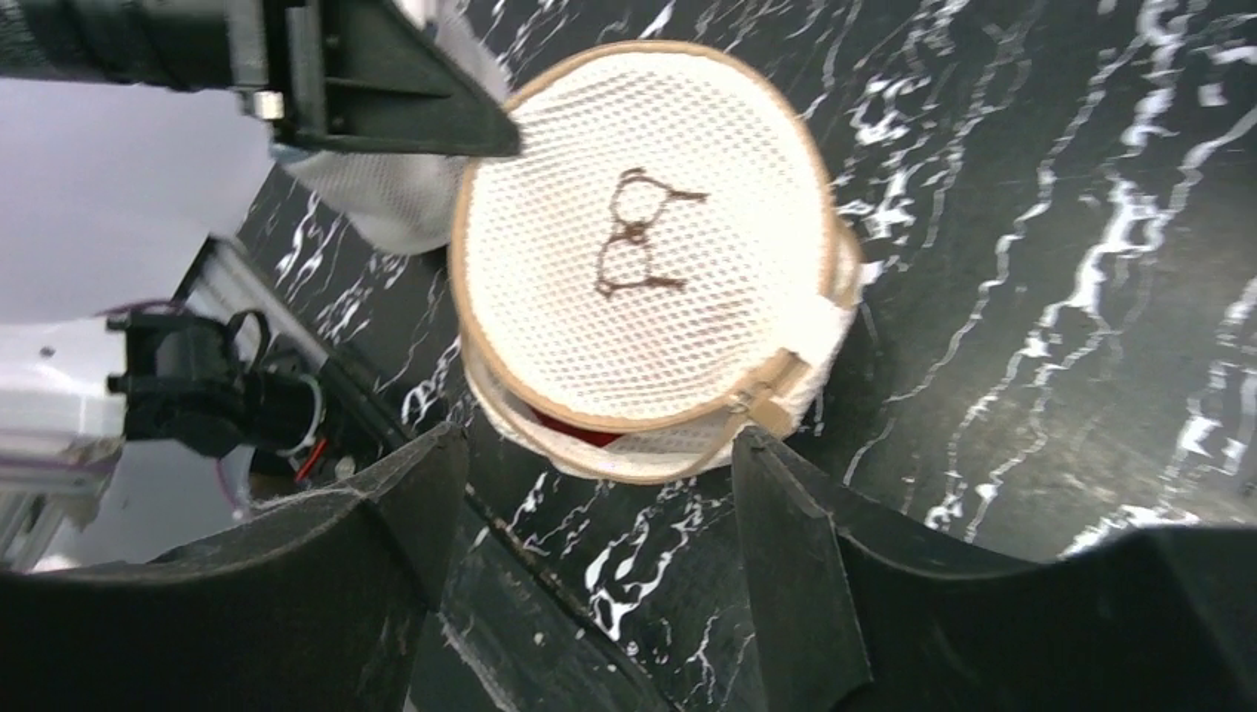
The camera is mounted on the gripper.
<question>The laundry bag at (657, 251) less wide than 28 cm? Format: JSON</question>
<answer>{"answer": true}</answer>
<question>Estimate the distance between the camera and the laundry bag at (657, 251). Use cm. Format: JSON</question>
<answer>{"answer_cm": 25.6}</answer>
